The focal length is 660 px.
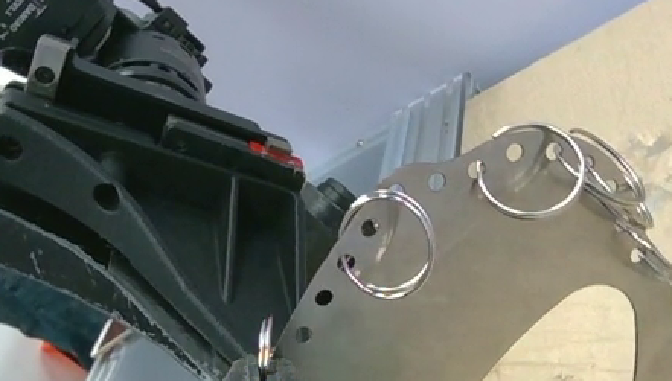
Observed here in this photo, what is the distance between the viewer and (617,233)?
0.17 metres

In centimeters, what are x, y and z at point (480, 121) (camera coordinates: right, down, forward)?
(13.5, -6.5, 64.5)

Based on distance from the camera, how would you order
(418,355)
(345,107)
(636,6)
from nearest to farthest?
(418,355), (636,6), (345,107)

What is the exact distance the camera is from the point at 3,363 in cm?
244.5

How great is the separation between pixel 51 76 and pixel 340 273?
10.9cm

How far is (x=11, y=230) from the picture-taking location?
194mm

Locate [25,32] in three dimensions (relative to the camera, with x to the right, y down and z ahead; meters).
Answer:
(-0.122, -0.062, 0.251)

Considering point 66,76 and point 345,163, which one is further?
point 345,163

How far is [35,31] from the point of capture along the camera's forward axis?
0.826 feet

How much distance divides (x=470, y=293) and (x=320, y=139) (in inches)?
25.67

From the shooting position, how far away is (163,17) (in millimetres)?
331

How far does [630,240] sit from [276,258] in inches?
3.86

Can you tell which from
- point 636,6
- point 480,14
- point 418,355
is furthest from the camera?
point 480,14

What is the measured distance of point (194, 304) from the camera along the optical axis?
17.7 cm

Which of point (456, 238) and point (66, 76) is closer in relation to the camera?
point (456, 238)

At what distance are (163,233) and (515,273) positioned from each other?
0.10 m

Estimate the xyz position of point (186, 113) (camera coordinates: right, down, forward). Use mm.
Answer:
(-49, -25, 215)

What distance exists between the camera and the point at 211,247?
7.78 inches

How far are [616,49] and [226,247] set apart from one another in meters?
0.48

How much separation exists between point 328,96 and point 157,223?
22.88 inches

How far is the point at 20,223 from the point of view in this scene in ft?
0.64

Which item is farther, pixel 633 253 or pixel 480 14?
pixel 480 14

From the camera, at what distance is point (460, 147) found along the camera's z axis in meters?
0.64
